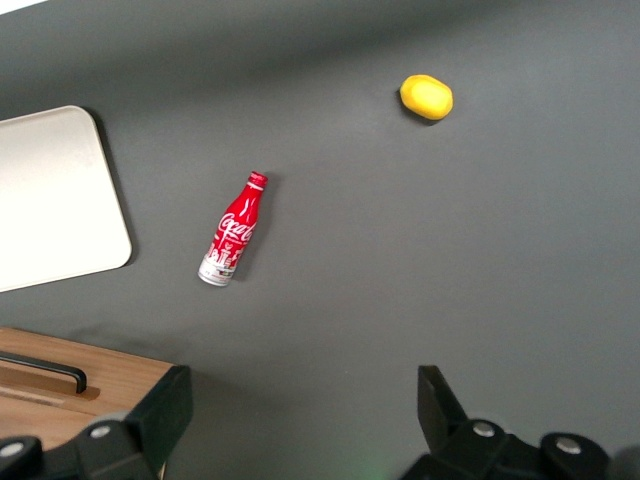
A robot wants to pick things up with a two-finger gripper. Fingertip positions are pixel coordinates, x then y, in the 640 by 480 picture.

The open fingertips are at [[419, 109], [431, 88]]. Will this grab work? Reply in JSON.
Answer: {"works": false, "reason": "too_narrow"}

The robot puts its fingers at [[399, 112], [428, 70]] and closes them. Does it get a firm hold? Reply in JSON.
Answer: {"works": true}

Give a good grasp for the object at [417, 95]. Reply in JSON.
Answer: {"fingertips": [[412, 120], [437, 77]]}

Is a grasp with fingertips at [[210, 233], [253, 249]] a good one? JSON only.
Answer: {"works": true}

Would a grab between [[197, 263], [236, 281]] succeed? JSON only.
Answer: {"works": false, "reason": "off_balance"}

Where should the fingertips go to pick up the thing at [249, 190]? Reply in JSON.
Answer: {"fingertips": [[217, 218], [257, 238]]}

